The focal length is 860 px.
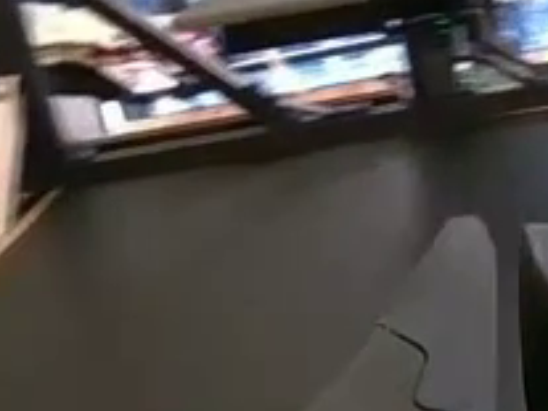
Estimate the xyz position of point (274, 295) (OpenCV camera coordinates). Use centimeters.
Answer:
(0.3, 5.3, 53.2)

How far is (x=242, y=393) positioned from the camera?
44.8 centimetres

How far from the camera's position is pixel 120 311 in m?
0.566

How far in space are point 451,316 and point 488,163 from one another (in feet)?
1.918

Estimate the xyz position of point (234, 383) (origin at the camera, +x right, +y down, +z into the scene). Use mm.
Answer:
(-17, 88, 460)

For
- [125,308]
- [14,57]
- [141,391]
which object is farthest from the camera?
[14,57]

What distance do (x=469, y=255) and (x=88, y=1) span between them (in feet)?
2.401

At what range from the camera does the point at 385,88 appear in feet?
2.615

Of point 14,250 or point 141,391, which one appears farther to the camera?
point 14,250

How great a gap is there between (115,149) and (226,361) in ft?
1.332

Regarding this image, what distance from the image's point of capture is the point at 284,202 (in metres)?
0.668

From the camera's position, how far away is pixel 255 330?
1.646 feet

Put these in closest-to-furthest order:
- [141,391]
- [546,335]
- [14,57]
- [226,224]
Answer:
[546,335]
[141,391]
[226,224]
[14,57]

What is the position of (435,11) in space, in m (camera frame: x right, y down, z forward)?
(0.136, -0.164, 0.712)

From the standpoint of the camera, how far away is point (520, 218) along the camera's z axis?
1.776ft

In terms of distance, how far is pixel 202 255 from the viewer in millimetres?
611

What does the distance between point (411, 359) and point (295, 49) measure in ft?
3.642

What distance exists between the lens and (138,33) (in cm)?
77.9

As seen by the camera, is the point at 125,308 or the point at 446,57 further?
the point at 446,57

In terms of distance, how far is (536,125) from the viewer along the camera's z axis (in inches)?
27.16

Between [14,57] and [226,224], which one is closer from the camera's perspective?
[226,224]

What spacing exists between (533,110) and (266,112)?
236 mm

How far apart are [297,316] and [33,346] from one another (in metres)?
0.162
